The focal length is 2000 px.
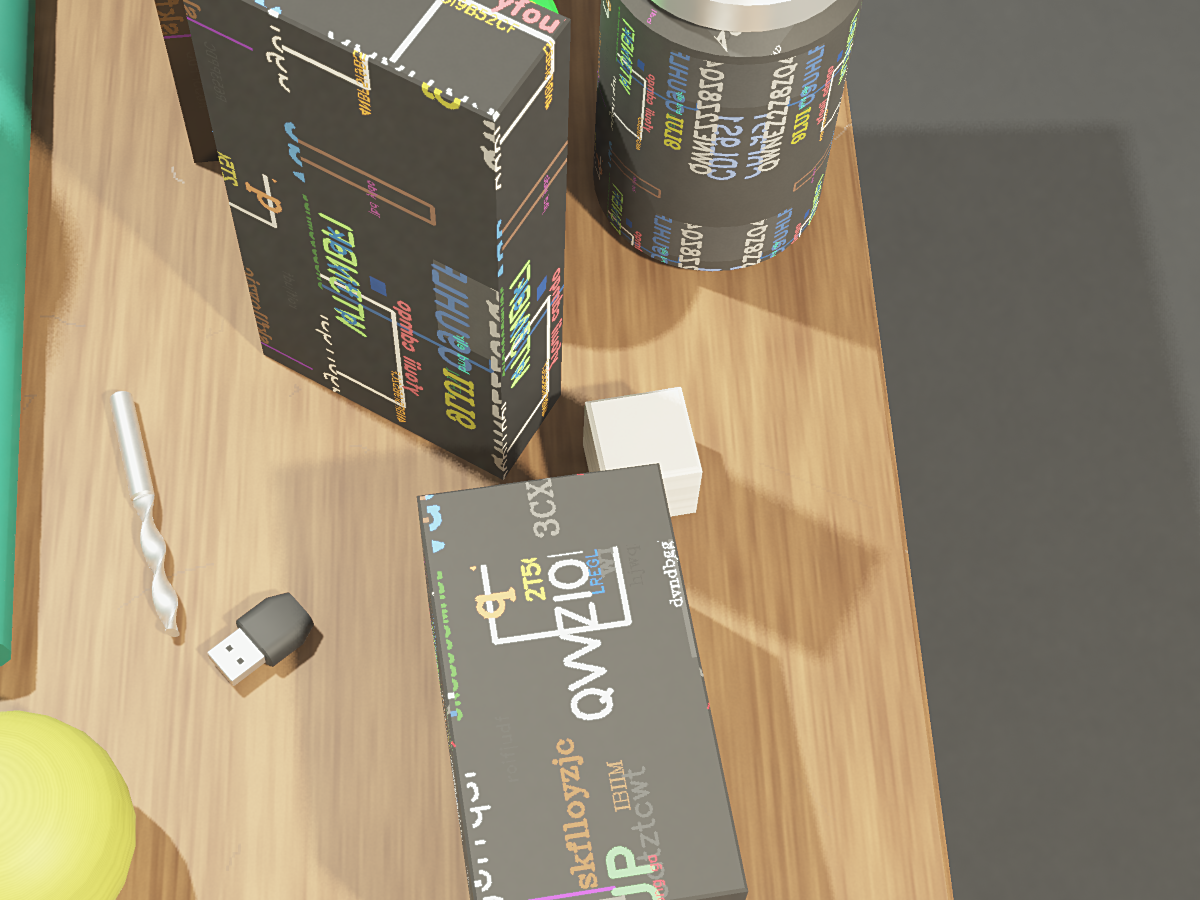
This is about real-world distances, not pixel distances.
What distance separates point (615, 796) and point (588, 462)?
0.491ft

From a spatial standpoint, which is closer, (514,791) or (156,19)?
(514,791)

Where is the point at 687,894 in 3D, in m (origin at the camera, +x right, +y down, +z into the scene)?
(0.021, 0.107, 0.482)

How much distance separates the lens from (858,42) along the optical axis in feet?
5.014

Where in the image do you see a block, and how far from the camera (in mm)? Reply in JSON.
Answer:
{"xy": [646, 441], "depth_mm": 595}

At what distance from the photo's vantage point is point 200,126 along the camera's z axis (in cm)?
65.7

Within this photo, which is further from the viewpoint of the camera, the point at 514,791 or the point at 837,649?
the point at 837,649

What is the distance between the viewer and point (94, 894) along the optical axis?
51.6 centimetres

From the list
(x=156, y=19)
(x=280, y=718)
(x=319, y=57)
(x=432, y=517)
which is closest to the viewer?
(x=319, y=57)

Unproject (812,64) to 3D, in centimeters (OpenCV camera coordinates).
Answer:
(6.1, -11.0, 57.1)

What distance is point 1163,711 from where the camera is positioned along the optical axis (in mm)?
1275

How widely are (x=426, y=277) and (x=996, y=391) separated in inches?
35.59

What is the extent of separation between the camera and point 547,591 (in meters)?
0.519

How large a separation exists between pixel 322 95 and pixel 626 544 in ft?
0.458

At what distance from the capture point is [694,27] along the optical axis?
557 mm

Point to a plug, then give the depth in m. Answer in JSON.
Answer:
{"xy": [262, 637], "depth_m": 0.582}

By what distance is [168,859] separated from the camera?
560mm

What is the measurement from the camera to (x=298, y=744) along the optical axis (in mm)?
578

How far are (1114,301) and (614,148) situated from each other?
2.875 ft
